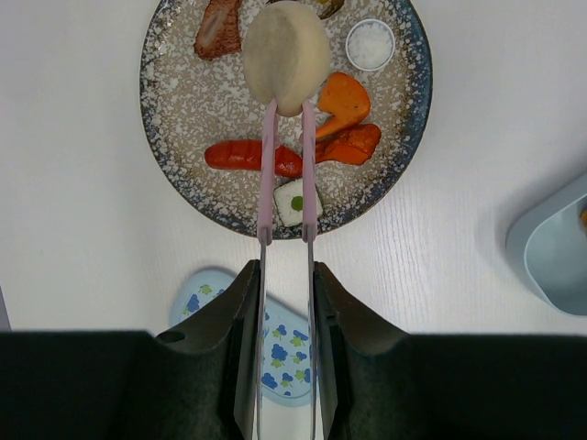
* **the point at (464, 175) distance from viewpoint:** 34.2 cm
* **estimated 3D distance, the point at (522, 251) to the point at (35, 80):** 51.1 cm
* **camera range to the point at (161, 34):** 33.3 cm
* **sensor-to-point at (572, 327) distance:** 35.6 cm
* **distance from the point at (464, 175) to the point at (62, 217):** 42.2 cm
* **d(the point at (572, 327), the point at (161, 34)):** 49.4 cm
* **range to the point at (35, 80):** 36.5 cm
